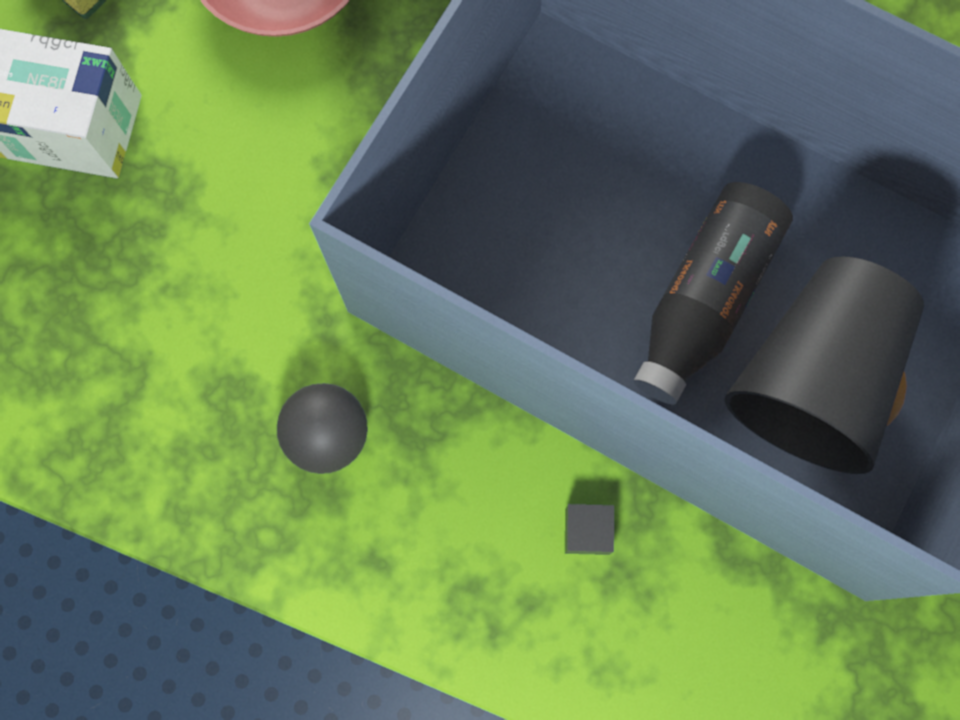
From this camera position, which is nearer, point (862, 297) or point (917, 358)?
point (862, 297)

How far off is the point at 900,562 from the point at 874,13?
29.5cm

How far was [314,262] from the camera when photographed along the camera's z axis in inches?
30.66

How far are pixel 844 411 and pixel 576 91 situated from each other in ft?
1.035

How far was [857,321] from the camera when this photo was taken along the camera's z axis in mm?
625

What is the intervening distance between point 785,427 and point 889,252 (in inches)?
6.67

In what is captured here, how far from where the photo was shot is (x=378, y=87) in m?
0.808

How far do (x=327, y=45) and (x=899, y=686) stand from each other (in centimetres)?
56.9

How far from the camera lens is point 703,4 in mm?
706

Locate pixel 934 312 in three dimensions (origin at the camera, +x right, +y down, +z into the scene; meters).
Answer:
(0.300, -0.031, 0.764)

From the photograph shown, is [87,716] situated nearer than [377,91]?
No

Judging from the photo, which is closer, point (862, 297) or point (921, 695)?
point (862, 297)

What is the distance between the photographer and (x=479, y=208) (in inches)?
30.85

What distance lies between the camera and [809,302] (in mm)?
644

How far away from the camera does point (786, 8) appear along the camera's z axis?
0.666m

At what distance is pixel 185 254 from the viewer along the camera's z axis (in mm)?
781

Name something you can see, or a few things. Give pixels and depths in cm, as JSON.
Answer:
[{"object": "bottle", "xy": [712, 287], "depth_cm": 71.7}, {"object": "cube", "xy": [589, 529], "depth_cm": 70.8}]

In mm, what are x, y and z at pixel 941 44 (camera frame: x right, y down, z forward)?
(250, -171, 626)
